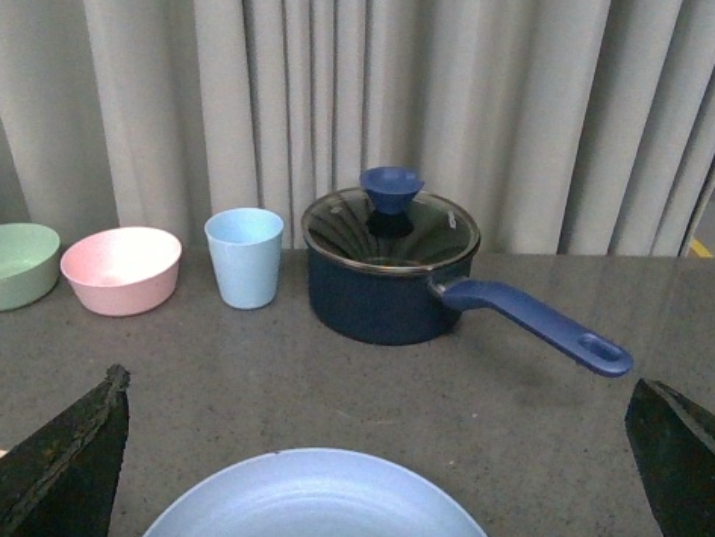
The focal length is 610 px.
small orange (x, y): not visible
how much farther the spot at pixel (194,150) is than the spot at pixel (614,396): 0.145 metres
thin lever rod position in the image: no thin lever rod visible
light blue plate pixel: (315,534)
